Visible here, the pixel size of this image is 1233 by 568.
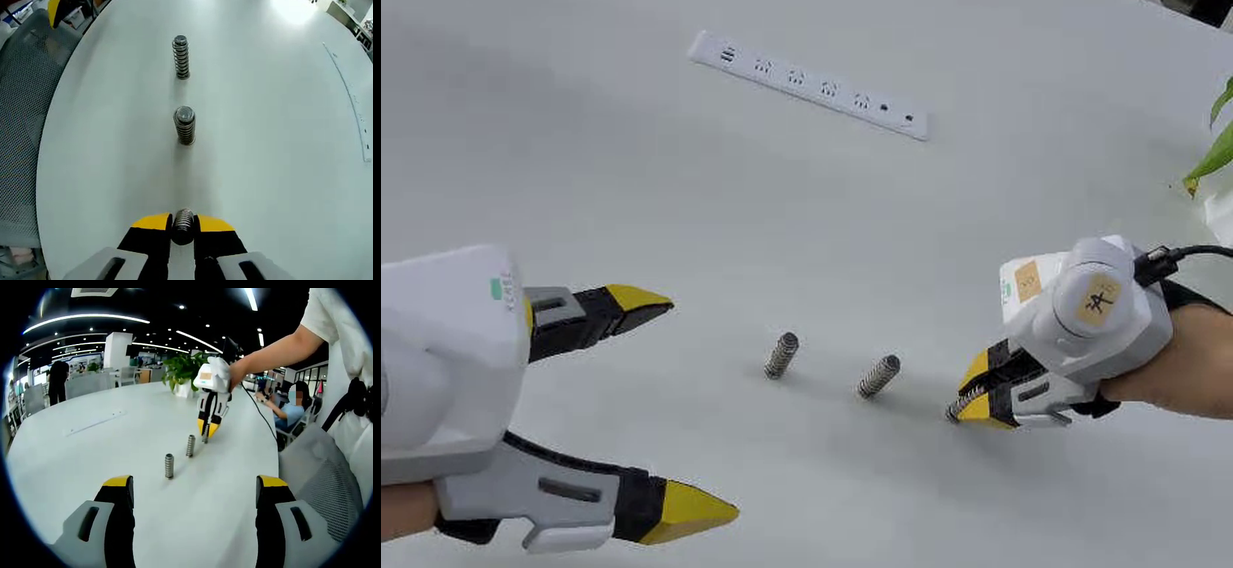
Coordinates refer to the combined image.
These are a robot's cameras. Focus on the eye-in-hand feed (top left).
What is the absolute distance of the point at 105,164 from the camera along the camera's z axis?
15.4cm

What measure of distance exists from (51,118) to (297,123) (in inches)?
13.94

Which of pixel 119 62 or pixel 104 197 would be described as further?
pixel 119 62

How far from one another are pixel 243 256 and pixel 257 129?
0.14 meters

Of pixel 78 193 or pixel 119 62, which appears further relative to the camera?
pixel 119 62

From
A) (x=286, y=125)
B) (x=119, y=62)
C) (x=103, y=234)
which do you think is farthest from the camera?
(x=119, y=62)

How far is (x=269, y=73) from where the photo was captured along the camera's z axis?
0.18 m

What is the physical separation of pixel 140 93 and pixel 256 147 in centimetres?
14.7

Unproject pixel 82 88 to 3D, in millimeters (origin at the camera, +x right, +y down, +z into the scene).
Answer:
(-152, -76, 183)

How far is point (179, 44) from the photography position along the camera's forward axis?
0.13 m

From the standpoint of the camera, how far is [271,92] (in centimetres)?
17.4

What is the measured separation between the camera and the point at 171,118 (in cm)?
16.6

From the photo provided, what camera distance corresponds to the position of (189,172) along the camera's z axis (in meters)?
0.15

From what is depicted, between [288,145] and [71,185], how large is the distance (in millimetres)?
266

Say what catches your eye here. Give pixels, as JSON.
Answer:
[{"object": "grey mesh chair", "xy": [3, 115]}, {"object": "white power strip", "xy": [354, 104]}]

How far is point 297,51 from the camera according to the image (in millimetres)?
199

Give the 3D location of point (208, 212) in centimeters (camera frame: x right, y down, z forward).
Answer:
(2.2, 7.0, 14.0)

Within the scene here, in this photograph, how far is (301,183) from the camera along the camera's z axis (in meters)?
0.14
